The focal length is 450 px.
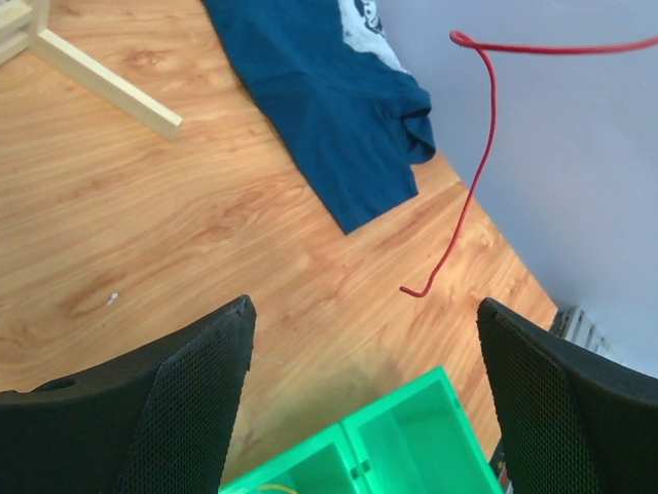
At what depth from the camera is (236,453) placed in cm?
33.9

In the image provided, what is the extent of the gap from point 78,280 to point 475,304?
0.45 meters

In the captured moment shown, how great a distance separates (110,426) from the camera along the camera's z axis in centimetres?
7.0

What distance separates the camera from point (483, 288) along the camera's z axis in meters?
0.60

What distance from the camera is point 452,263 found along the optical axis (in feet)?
1.92

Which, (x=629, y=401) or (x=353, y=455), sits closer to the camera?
(x=629, y=401)

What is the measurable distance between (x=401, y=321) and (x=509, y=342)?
15.12 inches

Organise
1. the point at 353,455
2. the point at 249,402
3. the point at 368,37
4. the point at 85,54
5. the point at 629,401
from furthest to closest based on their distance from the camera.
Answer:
the point at 368,37 → the point at 85,54 → the point at 249,402 → the point at 353,455 → the point at 629,401

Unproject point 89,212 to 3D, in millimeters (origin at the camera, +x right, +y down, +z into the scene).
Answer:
(-187, -27, 363)

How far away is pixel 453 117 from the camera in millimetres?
719

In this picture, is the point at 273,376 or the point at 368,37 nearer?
the point at 273,376

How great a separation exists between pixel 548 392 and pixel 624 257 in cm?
69.6

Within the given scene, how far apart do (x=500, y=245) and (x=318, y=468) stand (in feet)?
1.57

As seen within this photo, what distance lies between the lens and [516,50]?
0.61 meters

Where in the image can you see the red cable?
(477, 175)

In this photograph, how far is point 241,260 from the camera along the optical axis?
417mm

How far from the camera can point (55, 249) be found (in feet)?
1.11

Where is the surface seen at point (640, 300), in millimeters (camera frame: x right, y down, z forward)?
(495, 84, 662)
